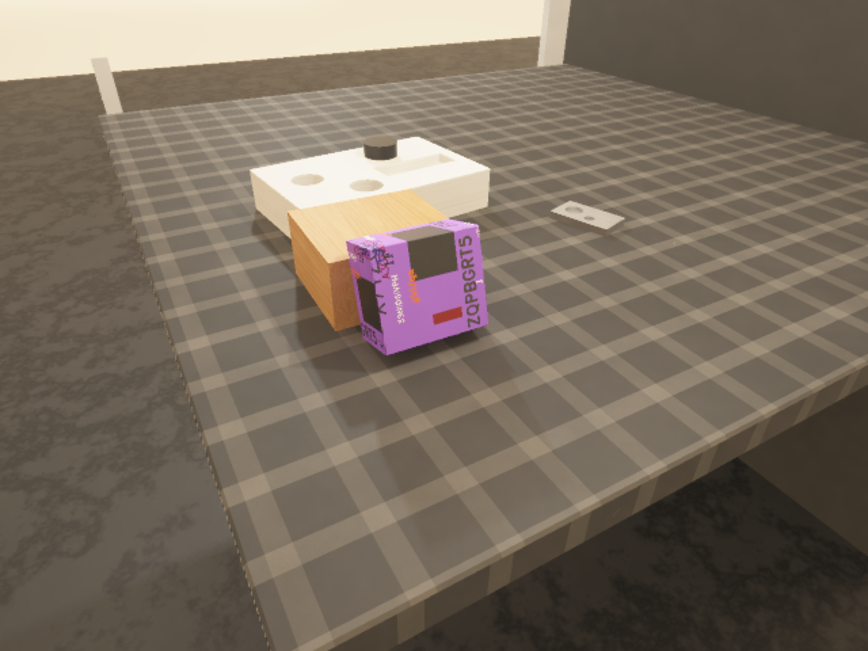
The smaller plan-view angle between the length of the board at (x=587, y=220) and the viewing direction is 48°.
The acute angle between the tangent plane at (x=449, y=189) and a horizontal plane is 90°.
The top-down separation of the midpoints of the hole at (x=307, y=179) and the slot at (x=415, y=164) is 4.5 in.
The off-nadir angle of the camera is 56°.
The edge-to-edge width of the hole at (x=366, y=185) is 1.3 in.
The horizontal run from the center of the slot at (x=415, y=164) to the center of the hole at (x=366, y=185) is 3.0 in.
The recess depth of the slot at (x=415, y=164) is 0.4 in.
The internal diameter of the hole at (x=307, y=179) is 1.3 in.
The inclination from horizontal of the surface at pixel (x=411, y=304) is 74°.
